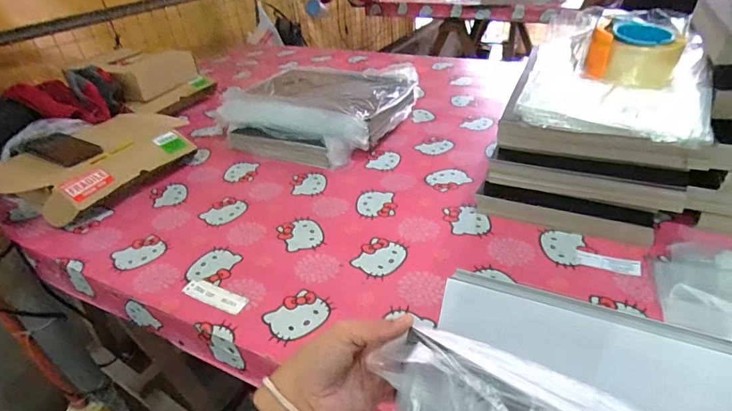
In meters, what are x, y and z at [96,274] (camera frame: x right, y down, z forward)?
(-0.421, 0.108, 0.666)

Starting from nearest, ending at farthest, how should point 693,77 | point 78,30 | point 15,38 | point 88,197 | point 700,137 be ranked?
point 700,137, point 693,77, point 88,197, point 15,38, point 78,30

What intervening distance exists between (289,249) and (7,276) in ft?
1.706

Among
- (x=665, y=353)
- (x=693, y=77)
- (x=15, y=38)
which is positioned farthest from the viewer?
(x=15, y=38)

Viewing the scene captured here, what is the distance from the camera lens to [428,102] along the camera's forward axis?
1.132m

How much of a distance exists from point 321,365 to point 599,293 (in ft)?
1.356

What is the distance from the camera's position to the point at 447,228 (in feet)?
2.264

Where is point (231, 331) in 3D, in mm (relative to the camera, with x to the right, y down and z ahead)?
(-175, 165, 554)

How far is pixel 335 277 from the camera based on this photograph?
2.025 feet

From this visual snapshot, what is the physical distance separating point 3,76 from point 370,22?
6.185ft

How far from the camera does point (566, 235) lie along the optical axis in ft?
2.116

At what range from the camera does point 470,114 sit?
3.439 ft

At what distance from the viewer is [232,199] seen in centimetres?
81.1

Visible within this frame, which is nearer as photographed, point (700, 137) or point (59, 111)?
point (700, 137)

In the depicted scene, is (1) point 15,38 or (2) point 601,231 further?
(1) point 15,38

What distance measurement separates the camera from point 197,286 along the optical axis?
2.048 feet

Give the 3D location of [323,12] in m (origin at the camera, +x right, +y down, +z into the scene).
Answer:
(-0.217, -0.979, 2.161)

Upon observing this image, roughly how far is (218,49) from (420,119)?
1.041 meters

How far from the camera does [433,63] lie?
4.543ft

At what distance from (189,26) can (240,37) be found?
216mm

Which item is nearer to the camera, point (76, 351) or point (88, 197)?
point (88, 197)

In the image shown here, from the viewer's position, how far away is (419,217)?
72.0cm

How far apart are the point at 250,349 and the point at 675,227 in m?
0.645
